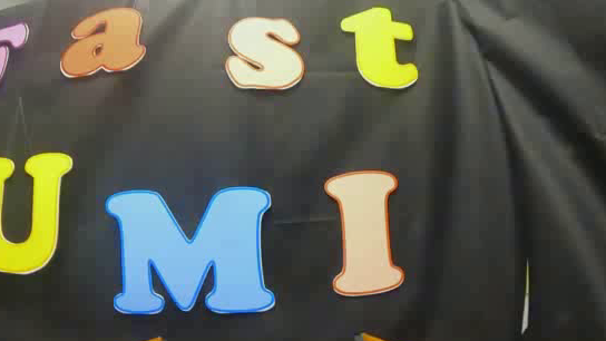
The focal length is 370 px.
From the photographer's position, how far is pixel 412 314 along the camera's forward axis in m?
0.75

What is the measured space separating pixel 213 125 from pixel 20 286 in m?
0.65

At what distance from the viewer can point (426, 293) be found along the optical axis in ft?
2.50

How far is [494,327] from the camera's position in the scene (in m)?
0.71

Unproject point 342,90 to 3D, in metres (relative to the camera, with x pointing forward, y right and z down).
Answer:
(0.850, 0.100, -0.221)

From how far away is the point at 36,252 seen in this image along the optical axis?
623mm

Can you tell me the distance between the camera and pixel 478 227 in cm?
78.4

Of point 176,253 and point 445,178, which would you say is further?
point 445,178

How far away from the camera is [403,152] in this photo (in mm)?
841

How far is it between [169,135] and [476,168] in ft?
2.43

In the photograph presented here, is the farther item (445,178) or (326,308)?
(445,178)

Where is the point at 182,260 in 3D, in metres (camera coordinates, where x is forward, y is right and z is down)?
(0.696, -0.253, 0.214)

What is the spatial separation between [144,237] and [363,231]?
48.3 cm

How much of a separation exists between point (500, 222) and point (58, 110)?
1.13 meters

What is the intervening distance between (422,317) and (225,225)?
52.6 cm

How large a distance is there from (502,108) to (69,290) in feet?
3.87

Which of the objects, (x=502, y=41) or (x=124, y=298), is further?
(x=502, y=41)

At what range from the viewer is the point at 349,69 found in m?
0.87

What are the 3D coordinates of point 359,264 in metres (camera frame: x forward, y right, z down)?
(0.757, 0.129, 0.234)

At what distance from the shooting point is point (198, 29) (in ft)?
2.73

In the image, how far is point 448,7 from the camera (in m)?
0.99
